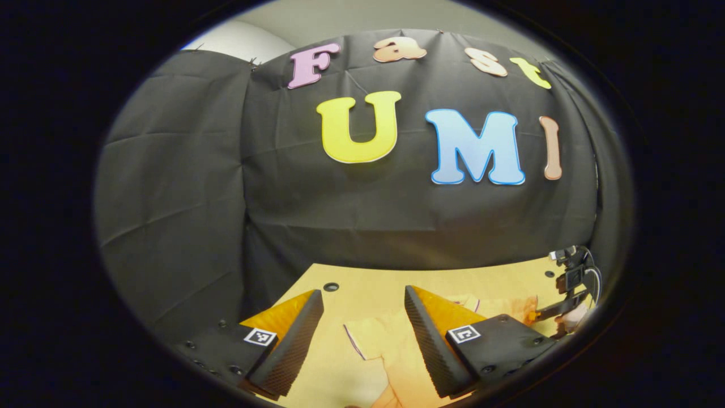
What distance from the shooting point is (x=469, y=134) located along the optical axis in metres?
0.493

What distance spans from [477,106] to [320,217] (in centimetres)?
78.8

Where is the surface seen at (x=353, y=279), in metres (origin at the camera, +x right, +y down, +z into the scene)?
(-0.036, 0.305, 0.639)

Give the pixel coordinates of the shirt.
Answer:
(384, 346)

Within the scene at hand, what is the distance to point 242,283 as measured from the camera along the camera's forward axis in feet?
2.294

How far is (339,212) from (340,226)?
0.065 meters

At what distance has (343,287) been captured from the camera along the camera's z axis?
1.930 ft

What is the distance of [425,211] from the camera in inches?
24.30

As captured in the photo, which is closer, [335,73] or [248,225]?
[335,73]

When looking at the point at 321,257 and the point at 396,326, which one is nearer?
the point at 396,326

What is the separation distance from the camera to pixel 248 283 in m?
0.748

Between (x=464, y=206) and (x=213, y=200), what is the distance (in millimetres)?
1021

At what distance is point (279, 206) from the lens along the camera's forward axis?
755 millimetres

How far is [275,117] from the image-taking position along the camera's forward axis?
2.192 feet

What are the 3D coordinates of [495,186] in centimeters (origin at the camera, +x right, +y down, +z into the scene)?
(48.5, -9.1, 52.6)

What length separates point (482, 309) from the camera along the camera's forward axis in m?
0.358

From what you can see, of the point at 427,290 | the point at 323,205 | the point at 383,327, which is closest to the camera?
the point at 383,327

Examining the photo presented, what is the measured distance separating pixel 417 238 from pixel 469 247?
0.226 metres
